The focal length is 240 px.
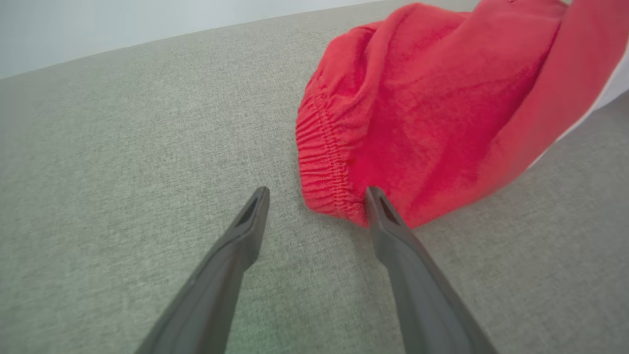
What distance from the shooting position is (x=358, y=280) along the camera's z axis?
0.347 ft

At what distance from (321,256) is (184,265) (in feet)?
0.208

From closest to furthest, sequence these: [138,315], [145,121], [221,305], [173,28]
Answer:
1. [221,305]
2. [138,315]
3. [145,121]
4. [173,28]

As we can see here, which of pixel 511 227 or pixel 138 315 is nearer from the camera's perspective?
pixel 138 315

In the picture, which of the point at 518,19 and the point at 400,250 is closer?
the point at 400,250

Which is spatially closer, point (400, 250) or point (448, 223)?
point (400, 250)

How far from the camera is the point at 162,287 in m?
0.103

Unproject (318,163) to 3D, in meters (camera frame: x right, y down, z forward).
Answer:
(0.001, -0.012, 0.112)

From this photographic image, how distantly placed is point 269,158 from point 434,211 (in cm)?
9.4

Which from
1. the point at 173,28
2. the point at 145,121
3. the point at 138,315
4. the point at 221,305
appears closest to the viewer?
the point at 221,305

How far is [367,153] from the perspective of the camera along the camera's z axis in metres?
0.116

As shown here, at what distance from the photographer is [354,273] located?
10.7 cm

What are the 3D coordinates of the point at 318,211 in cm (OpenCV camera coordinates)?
(0.1, 1.1, 11.6)

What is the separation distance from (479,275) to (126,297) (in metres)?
0.159

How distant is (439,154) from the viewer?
0.118 meters

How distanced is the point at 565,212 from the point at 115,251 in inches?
9.18

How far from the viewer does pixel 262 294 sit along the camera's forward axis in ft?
0.337

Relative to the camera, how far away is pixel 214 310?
0.198ft

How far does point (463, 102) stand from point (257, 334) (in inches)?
5.61

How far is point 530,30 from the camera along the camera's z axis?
120 mm

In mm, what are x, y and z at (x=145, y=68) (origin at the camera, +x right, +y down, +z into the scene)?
(-155, -109, 210)

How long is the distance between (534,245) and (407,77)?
0.342ft

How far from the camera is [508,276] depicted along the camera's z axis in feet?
0.354
